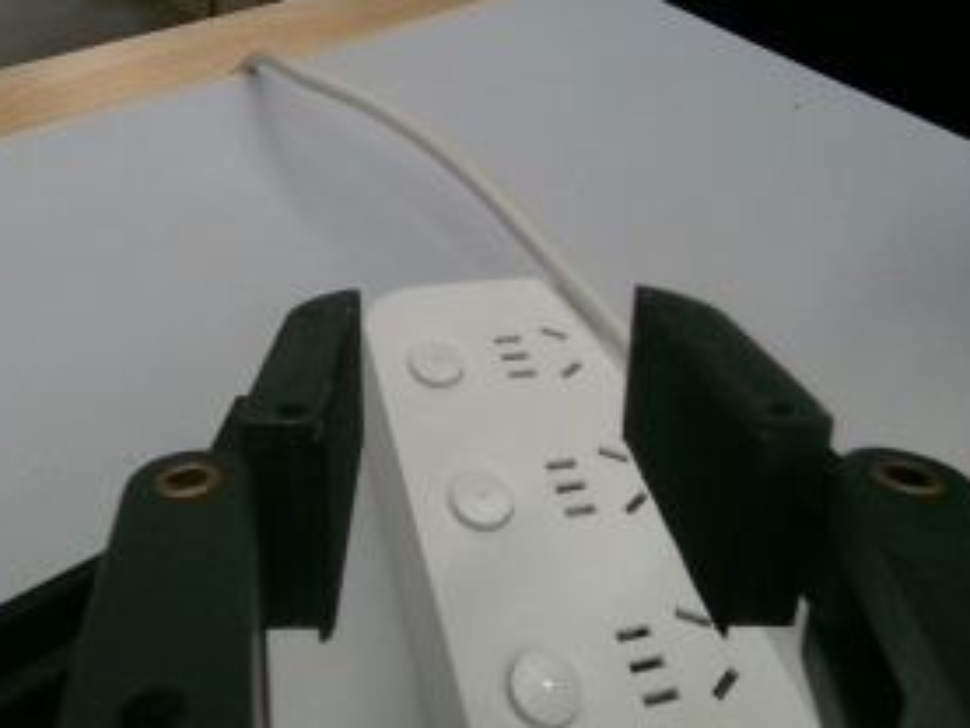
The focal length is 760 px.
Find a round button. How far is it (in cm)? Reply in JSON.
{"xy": [544, 673], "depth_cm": 14.6}
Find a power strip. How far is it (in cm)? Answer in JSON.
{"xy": [558, 624], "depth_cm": 15.4}
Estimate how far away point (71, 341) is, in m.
0.234
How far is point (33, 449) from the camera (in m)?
0.205
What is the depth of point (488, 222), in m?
0.298
